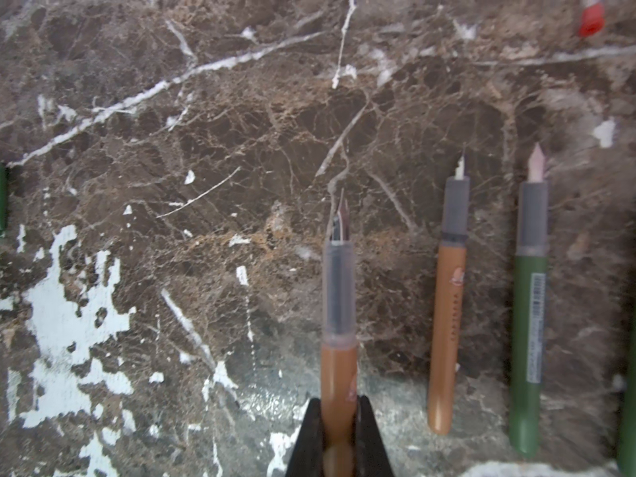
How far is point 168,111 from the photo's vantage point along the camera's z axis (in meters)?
0.183

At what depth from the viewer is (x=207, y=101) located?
0.174 m

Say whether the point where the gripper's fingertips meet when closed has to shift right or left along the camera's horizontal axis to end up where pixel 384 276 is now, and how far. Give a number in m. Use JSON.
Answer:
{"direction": "right", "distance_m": 0.029}

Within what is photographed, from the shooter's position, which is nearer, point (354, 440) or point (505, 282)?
point (354, 440)

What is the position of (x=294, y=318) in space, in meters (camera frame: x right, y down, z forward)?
(-0.012, 0.042, 0.150)

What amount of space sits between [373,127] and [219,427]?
0.601ft

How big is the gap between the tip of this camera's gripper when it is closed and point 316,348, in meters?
0.052

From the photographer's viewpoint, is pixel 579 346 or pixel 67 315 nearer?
pixel 579 346

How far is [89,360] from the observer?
0.637 feet

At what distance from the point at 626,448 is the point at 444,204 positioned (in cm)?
11.8

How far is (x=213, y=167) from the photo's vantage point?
0.170 m

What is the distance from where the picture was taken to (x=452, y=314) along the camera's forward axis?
11.6 cm

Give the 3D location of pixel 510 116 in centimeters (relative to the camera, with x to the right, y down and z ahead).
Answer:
(9.2, -5.4, 12.1)

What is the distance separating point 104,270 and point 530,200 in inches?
10.04

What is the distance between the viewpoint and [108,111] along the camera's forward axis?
0.199 metres

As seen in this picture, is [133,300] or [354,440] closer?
[354,440]

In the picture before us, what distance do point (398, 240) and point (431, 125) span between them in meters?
0.057

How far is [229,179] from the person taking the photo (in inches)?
6.55

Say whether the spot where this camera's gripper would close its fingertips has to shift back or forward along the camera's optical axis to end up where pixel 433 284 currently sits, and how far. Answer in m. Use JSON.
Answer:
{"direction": "forward", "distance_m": 0.035}

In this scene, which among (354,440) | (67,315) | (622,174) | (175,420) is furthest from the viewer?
(67,315)

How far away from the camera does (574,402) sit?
10.9 centimetres

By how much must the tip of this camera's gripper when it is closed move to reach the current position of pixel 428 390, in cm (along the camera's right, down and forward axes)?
(4.7, 1.7, 2.9)

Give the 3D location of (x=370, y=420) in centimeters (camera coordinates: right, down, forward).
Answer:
(1.6, 5.0, 7.7)

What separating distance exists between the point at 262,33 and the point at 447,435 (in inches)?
9.00

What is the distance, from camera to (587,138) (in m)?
0.111

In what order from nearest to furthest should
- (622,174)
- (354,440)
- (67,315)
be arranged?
(354,440)
(622,174)
(67,315)

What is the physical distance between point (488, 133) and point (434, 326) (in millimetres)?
91
